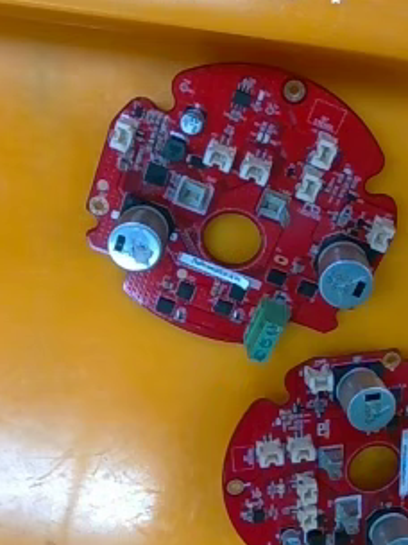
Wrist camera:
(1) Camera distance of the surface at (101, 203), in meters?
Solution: That's 0.222 meters.
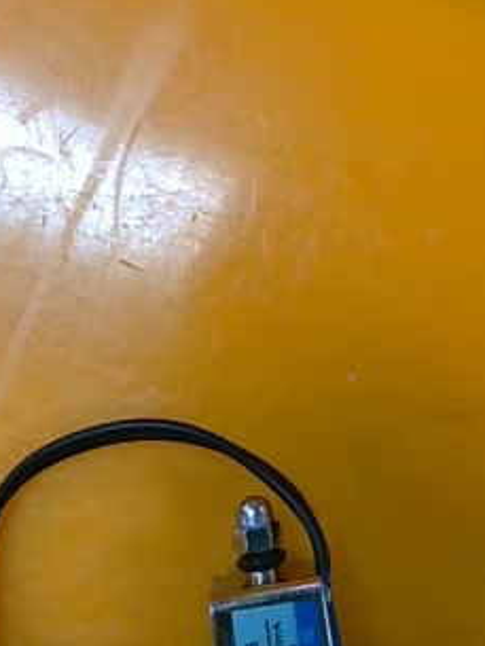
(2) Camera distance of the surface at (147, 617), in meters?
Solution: That's 0.107 meters.
